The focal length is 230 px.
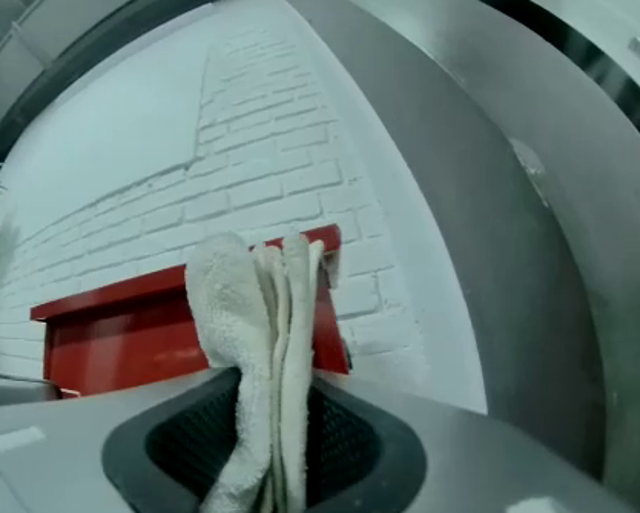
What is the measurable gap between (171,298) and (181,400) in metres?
0.119

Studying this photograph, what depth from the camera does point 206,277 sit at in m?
0.092

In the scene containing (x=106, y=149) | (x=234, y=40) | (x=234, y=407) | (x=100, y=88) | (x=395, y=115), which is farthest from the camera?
(x=100, y=88)

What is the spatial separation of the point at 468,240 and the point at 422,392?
22.9cm

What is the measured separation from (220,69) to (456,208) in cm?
93.9

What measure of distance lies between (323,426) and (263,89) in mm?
796

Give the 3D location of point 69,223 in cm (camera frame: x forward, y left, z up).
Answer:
(50.7, 84.5, 11.4)

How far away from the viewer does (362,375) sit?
1.111 feet

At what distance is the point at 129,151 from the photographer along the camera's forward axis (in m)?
0.581

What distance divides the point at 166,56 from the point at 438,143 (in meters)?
1.519

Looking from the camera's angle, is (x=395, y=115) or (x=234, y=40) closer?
(x=395, y=115)

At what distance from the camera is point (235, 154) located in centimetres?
51.4

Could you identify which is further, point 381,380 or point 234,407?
point 381,380

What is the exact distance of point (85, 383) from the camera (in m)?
0.129

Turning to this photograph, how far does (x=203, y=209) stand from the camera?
1.526ft

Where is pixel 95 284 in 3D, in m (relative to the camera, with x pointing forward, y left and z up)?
(0.421, 0.566, -0.078)

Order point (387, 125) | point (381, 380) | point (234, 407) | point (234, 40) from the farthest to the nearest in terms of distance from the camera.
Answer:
point (234, 40) > point (387, 125) > point (381, 380) > point (234, 407)

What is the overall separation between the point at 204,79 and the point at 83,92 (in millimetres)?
1575

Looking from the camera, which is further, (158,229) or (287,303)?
(158,229)

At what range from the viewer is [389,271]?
1.283 ft

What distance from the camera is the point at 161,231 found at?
1.495 ft

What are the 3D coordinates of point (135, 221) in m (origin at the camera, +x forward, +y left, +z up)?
(0.473, 0.469, 0.090)

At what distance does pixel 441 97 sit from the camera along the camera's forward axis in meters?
0.253
